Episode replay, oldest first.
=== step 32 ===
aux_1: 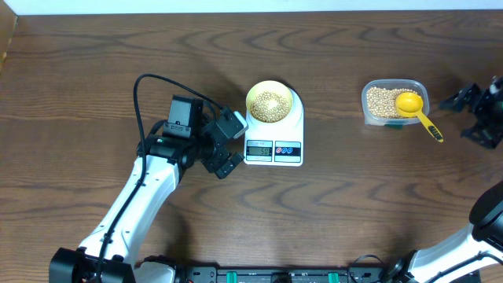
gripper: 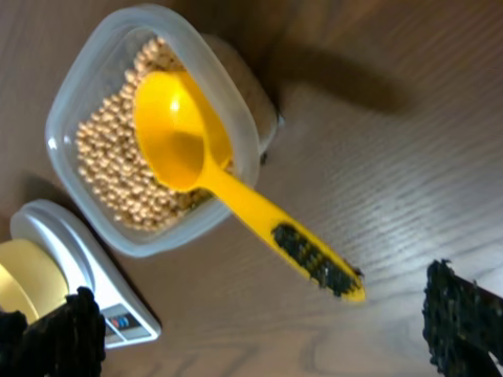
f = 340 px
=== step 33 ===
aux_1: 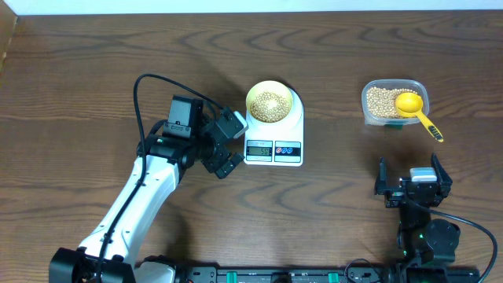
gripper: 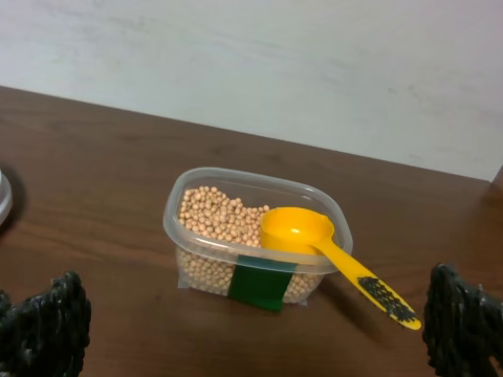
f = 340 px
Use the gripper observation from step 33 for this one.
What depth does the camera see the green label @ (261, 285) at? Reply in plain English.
Depth: 28.3 cm.
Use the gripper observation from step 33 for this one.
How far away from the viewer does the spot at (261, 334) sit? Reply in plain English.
27.8 cm, roughly.
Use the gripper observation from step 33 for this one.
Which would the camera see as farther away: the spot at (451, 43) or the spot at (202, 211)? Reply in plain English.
The spot at (451, 43) lies farther out.
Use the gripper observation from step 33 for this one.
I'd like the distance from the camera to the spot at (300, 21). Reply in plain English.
Around 53.6 cm.
